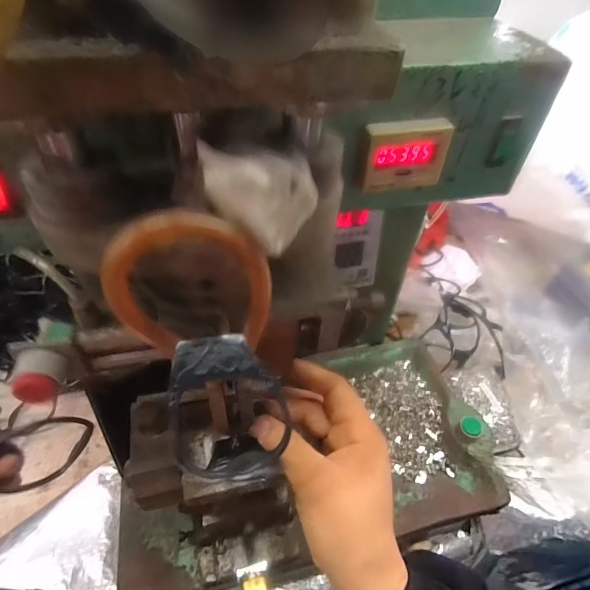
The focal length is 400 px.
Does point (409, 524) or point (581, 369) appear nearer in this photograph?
point (409, 524)

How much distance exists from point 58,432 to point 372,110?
1.640 ft

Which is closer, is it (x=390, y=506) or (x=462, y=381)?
(x=390, y=506)

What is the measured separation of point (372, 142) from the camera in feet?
0.687

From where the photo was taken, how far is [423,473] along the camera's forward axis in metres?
0.403

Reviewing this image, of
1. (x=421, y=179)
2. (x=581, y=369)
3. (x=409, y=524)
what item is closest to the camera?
(x=421, y=179)

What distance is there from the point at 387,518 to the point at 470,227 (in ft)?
2.257

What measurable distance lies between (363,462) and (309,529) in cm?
5.0

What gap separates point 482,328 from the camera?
639mm

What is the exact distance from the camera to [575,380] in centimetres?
61.5

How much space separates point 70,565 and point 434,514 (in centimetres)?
35.4

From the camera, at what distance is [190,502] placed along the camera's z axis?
0.262 m

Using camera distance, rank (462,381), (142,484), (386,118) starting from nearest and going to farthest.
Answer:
(386,118), (142,484), (462,381)

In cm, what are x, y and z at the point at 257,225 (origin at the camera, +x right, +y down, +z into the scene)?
(-1.3, -2.4, 13.8)

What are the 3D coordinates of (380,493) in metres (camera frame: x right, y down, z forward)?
(0.052, 0.122, 0.246)

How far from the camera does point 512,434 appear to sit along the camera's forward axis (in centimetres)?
50.4

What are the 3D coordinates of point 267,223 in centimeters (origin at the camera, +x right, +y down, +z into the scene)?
(-1.0, -2.5, 13.9)

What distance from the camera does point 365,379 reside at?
1.553 ft

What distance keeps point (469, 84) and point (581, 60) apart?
3.092ft

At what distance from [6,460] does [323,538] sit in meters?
0.182

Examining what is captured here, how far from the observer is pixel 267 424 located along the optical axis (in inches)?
10.62

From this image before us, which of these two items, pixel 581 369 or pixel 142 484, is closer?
pixel 142 484

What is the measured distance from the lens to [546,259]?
72.7 cm
